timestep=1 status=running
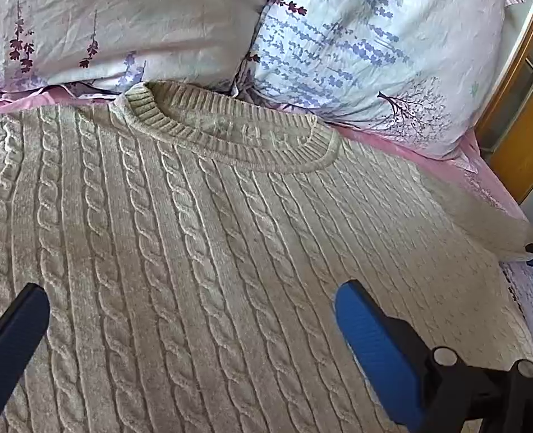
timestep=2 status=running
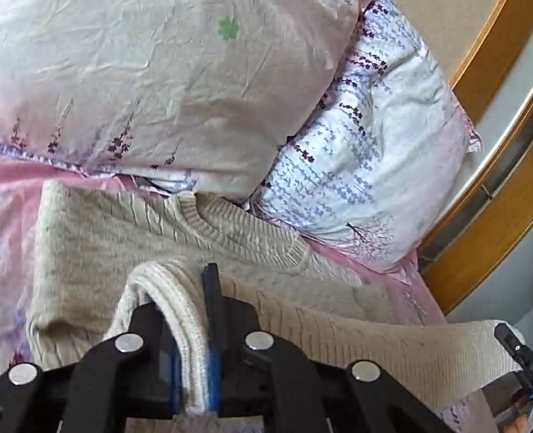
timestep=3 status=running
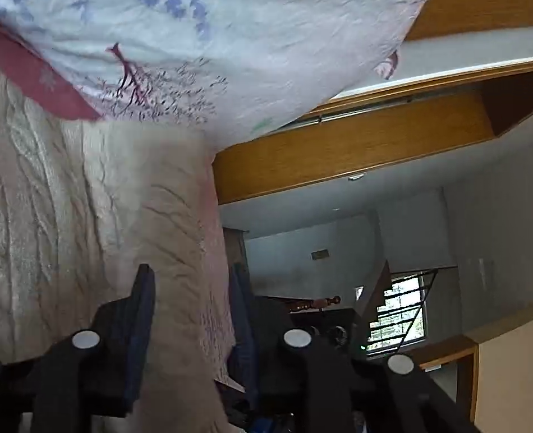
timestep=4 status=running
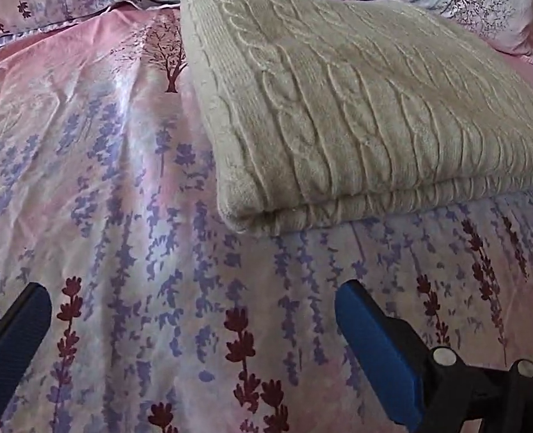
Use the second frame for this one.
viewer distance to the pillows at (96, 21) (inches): 8.8
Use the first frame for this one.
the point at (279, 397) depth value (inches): 6.2
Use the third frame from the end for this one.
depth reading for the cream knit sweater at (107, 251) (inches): 10.5
